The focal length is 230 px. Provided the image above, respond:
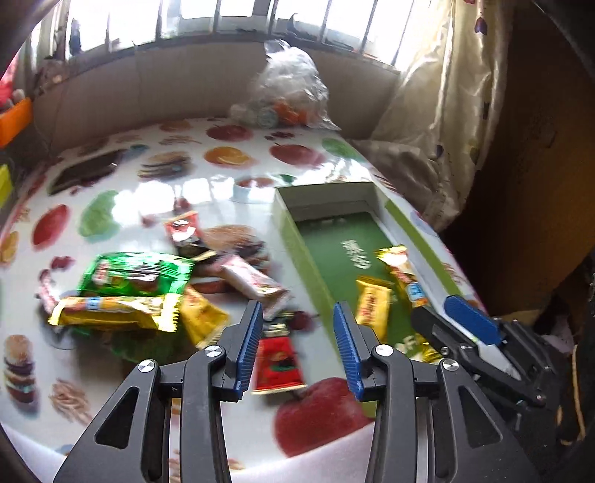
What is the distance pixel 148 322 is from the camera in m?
0.13

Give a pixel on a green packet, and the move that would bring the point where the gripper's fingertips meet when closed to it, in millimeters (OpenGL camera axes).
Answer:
[134, 275], offset (-143, 12, -34)

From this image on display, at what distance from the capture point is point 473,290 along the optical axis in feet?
0.83

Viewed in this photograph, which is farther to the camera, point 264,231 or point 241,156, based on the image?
point 241,156

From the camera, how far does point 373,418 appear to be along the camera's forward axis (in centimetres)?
14.3

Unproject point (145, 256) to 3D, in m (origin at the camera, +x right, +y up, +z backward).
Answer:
(-0.141, -0.007, -0.181)

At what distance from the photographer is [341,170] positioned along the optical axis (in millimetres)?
371

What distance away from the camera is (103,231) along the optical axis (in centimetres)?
20.8

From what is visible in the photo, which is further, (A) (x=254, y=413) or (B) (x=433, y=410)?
(A) (x=254, y=413)

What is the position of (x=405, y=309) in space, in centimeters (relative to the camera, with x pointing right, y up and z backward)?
(11.4, -6.2, -21.5)

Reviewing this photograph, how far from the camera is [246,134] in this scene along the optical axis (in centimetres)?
41.3

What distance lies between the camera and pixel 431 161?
566 millimetres

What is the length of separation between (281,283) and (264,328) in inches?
2.15

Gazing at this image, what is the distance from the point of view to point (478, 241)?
67.9cm

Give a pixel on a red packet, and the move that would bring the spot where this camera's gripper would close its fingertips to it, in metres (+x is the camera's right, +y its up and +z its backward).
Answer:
(277,366), offset (-0.014, -0.052, -0.025)

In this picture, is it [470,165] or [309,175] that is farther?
[470,165]

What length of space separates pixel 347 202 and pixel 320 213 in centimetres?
4.9

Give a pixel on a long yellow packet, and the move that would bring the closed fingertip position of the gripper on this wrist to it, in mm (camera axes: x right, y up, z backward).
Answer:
(111, 314), offset (-138, -13, 5)

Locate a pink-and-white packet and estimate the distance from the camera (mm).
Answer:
(253,284), 186 mm

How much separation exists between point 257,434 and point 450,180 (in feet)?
2.30

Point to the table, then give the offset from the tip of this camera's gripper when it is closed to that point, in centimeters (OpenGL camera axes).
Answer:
(156, 193), offset (-18.9, 11.2, -13.3)

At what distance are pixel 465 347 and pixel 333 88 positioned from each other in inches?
27.05
